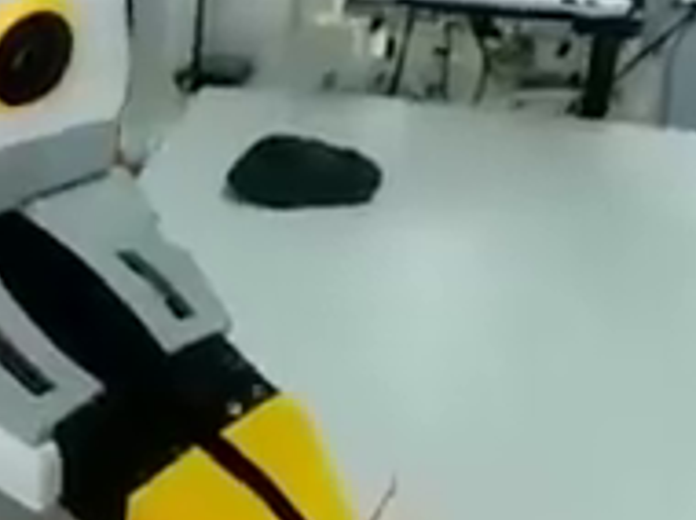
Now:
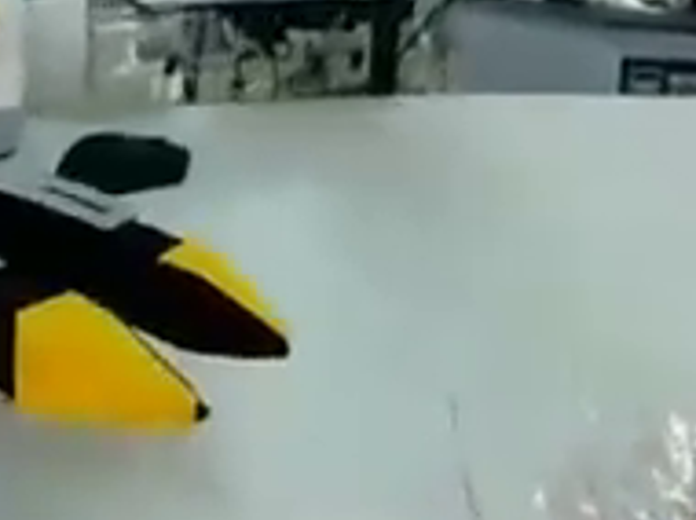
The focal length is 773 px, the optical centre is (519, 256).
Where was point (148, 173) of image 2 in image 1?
[332, 189]
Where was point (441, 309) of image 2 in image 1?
[632, 430]
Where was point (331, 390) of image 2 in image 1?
out of view
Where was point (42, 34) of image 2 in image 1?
out of view
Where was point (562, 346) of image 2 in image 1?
out of view
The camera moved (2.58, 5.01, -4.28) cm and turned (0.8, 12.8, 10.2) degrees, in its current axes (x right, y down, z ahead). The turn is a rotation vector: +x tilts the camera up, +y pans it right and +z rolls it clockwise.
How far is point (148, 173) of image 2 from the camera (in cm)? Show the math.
Match in image 1: (332, 189)
Lens distortion: too large to triangulate
Depth ≈ 49.1 cm
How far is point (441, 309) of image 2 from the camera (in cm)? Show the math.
Match in image 1: (632, 430)
Lens distortion: small
Corrected for the turn = (632, 430) rotated by (-0.8, -12.8, -10.2) degrees = (489, 432)
Parallax in y = 432 − 309 = 123 px
Pixels from centre = 432 − 256 = 176 px
Depth = (focal length × move down − pixels from centre × move ahead) ÷ parallax = (773 × 5.01 − 176 × (-4.28)) ÷ 123 = (3872.73 − (-753.28)) ÷ 123 = 4626.01 ÷ 123 = 37.6 cm
